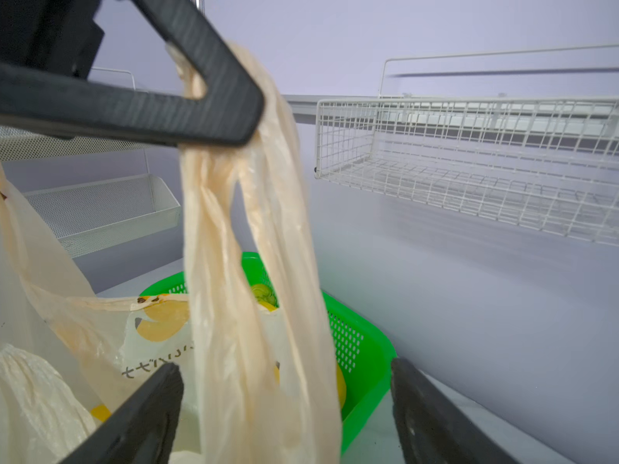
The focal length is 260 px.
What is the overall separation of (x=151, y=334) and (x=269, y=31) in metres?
0.529

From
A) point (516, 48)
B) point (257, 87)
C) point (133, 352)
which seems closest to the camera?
point (257, 87)

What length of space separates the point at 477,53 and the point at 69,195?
0.701m

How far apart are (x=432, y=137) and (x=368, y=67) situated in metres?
0.139

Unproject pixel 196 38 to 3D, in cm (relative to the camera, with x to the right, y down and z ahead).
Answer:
(-2.8, -4.5, 6.0)

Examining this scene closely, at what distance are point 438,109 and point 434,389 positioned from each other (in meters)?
0.351

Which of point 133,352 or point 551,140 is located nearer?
point 133,352

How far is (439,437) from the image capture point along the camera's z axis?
0.235ft

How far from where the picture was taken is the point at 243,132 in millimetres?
67

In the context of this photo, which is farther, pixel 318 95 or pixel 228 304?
pixel 318 95

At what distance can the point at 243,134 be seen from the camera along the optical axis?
67 millimetres

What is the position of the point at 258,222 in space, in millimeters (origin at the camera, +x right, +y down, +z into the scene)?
(-15, -3, 73)

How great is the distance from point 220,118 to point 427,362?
531 mm

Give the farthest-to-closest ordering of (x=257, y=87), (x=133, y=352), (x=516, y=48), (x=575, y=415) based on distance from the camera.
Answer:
(x=575, y=415)
(x=516, y=48)
(x=133, y=352)
(x=257, y=87)

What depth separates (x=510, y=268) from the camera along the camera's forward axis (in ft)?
1.249

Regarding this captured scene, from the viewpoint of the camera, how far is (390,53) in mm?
381

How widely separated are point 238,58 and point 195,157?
0.088 feet

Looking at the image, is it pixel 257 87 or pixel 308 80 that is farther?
pixel 308 80

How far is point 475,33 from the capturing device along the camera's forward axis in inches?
12.73

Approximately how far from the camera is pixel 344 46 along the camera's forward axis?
16.30 inches

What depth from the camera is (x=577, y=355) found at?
14.39 inches

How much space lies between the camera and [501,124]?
318 mm

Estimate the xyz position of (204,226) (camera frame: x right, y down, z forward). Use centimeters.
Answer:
(-2.9, -0.2, 6.8)
